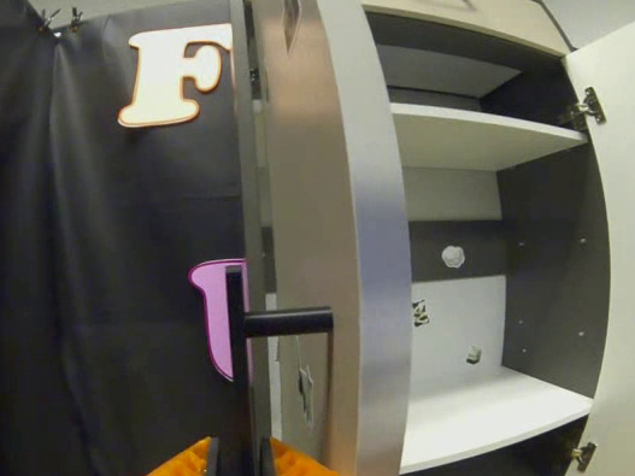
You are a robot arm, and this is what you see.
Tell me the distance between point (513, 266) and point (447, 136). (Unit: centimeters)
17.2 centimetres
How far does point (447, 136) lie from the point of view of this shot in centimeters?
24.5 centimetres
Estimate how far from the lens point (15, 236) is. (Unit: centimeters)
26.7 centimetres
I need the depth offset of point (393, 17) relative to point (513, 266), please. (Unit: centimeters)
-13.2 centimetres
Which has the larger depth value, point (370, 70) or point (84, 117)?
Point (84, 117)
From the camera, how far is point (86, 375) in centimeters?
32.4 centimetres
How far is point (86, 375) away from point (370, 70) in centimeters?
40.1 centimetres
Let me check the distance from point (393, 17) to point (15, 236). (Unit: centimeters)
36.1 centimetres
